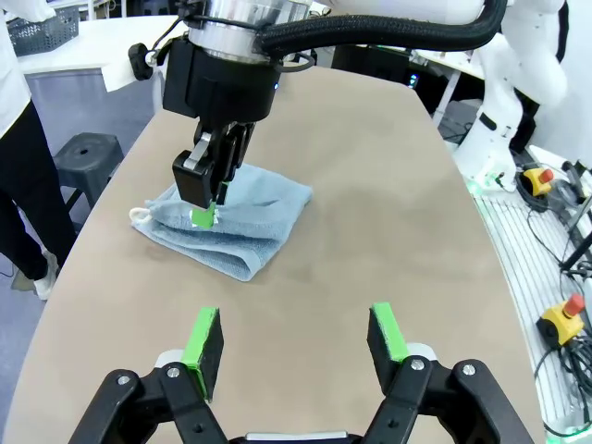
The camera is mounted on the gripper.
The distance between the camera and point 370,304 comes out to 374 mm.
The segment joining point 484,205 and point 543,44 has a length of 441 mm.
Of point 211,19 and point 543,44, the one sitting further away is point 543,44.
Out of point 184,89 and point 473,43, the one further from the camera is point 184,89.
